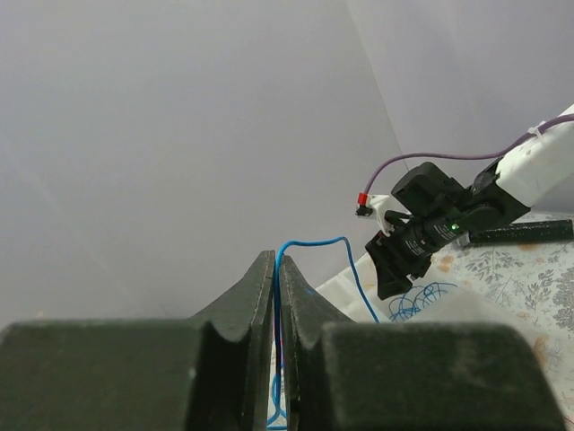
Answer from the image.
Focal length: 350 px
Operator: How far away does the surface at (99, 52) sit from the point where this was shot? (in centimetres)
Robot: I'd estimate 62.4 centimetres.
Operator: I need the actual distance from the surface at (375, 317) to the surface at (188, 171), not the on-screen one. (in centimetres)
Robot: They're about 47.1 centimetres apart.
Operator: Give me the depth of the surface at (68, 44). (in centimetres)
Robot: Depth: 60.0 centimetres.
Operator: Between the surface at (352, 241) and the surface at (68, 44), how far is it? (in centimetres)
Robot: roughly 78.1 centimetres
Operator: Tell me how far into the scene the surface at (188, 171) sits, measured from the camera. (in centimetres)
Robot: Maybe 73.3 centimetres.
